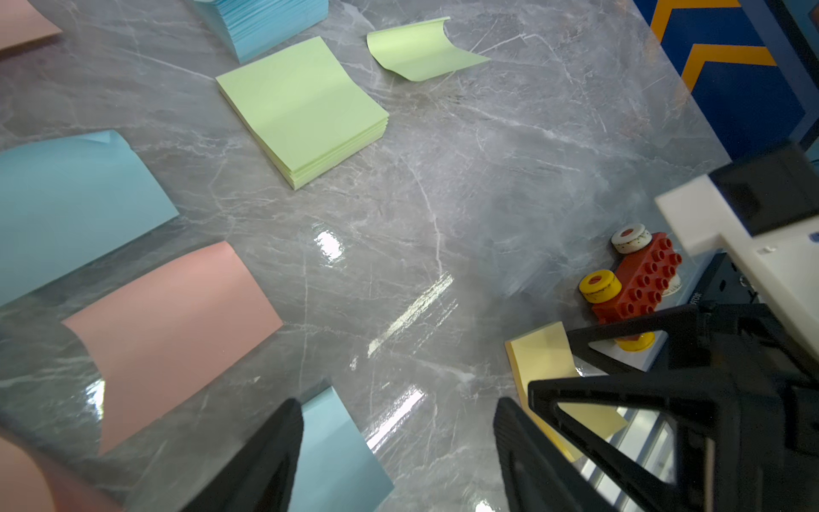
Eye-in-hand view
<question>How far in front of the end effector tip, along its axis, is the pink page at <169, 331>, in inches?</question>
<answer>2.0 in.</answer>
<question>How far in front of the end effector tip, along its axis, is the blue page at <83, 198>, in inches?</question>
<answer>3.1 in.</answer>
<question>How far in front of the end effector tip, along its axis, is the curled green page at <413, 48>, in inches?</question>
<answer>8.6 in.</answer>
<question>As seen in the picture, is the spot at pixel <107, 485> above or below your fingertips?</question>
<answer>Below.</answer>
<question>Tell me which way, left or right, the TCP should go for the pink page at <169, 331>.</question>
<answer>Left.</answer>
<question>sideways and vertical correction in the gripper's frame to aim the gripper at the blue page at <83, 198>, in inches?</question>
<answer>Left by 6.3 in; up by 1.8 in.</answer>
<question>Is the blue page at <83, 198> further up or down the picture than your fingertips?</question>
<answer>Up.</answer>
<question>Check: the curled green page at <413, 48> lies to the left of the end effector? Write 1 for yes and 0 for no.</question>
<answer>0</answer>
